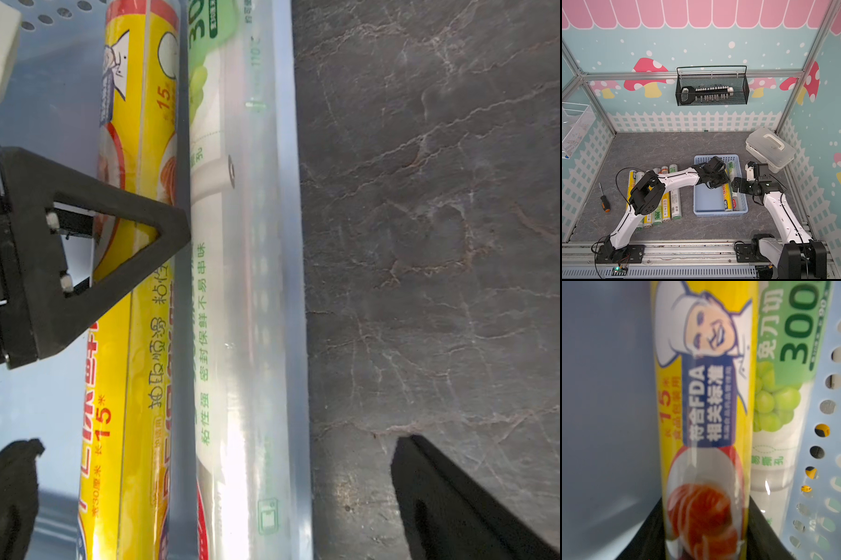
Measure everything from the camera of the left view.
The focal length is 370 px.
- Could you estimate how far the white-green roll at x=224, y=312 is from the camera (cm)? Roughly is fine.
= 16
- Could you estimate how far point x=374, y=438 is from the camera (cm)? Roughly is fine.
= 19
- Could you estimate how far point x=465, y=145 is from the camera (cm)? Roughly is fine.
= 18
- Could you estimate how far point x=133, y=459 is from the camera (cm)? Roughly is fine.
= 15
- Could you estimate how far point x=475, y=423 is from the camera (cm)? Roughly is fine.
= 18
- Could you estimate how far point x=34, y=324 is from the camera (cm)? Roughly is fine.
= 11
